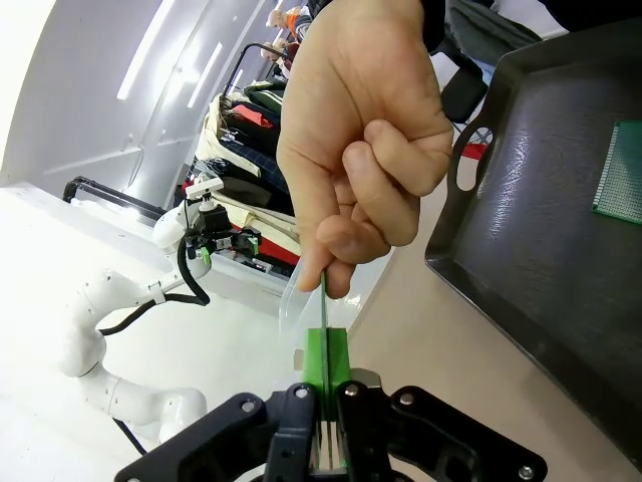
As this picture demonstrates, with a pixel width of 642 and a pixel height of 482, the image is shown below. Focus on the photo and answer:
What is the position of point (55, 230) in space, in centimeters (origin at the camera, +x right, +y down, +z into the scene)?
(-145.8, -10.9, 161.3)

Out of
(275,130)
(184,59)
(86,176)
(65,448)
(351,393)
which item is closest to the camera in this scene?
(351,393)

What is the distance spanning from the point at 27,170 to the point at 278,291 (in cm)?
185.7

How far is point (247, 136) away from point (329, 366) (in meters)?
1.69

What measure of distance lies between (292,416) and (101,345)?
92.4cm

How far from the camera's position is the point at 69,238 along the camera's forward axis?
1635 mm

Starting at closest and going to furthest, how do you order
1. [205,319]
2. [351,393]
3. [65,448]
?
[351,393], [205,319], [65,448]

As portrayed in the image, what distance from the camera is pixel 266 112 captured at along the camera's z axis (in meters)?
1.60

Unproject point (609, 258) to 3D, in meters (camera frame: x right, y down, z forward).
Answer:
(0.186, 0.005, 0.182)

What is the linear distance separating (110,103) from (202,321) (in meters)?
2.09

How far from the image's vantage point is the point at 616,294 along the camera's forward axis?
6.69 inches

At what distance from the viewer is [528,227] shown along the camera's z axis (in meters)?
0.27

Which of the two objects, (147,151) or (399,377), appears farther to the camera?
(147,151)

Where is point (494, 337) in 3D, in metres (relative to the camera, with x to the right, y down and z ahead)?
(0.165, 0.084, 0.314)

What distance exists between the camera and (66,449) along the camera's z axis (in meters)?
2.06

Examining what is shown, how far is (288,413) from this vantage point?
0.309 feet

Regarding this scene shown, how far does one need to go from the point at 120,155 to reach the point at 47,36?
1.99 metres

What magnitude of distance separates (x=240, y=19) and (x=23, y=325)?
502.0 cm

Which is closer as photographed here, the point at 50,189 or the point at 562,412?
the point at 562,412

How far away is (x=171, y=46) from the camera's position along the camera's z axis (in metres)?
3.07

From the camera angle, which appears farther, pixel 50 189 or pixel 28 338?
pixel 50 189

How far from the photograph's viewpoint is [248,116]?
5.295ft

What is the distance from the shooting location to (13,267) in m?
1.65
